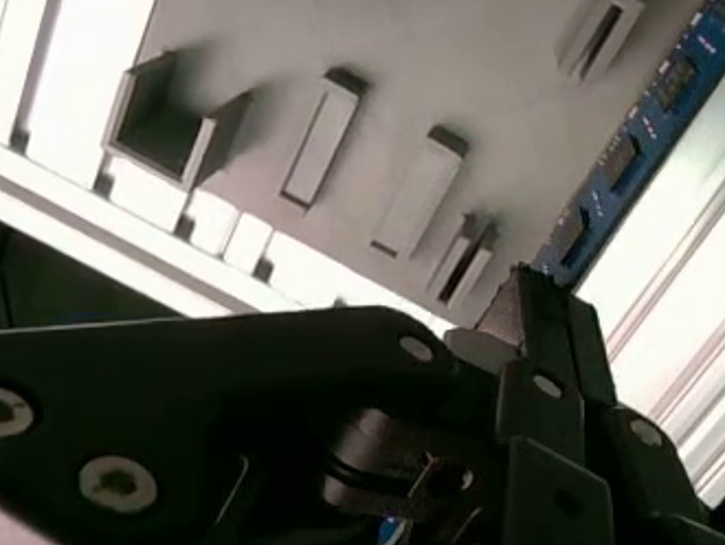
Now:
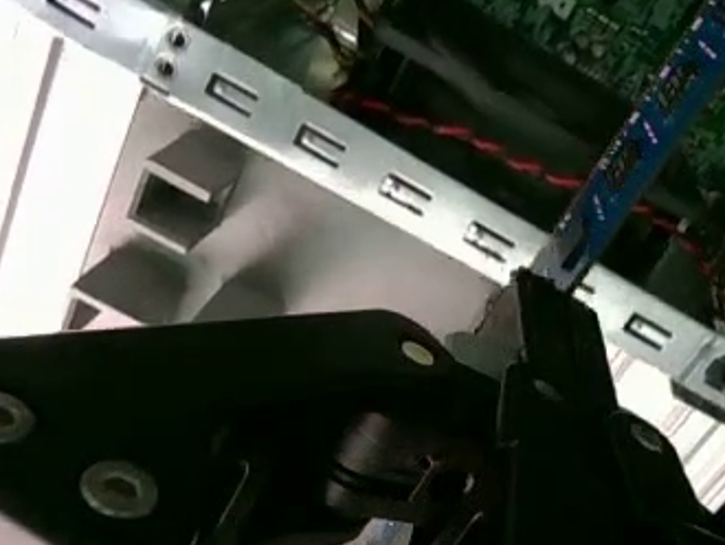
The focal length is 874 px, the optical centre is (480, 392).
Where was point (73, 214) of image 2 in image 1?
out of view
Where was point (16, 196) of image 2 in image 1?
out of view
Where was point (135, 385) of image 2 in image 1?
on the gripper
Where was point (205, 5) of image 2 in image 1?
out of view
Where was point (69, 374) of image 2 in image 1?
on the gripper
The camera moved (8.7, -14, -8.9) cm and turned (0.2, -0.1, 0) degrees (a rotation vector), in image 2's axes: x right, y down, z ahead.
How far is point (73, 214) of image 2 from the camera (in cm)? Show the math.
Match in image 1: out of view, so can't triangulate
Depth by eye ≈ 39.1 cm
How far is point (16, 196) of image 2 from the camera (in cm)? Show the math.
Match in image 1: out of view, so can't triangulate
Depth by eye ≈ 39.0 cm
